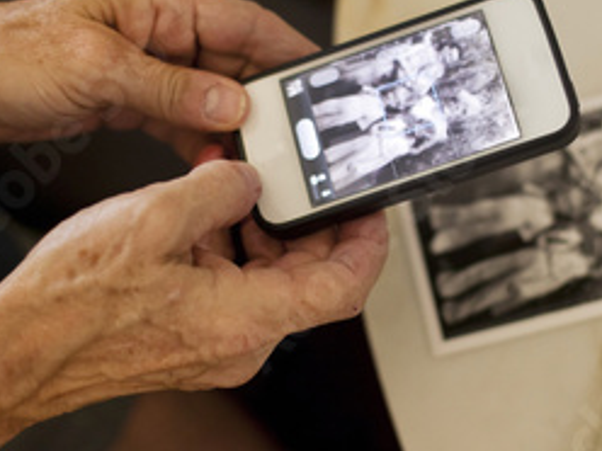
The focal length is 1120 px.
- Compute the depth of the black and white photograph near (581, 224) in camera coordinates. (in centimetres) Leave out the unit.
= 43.5
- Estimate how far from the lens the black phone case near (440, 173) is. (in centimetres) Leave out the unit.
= 41.0
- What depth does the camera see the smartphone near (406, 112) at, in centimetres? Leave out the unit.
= 41.6
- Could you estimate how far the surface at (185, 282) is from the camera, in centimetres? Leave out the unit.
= 39.2
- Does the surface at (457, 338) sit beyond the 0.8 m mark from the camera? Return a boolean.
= False
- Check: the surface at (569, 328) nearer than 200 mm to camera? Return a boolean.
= False
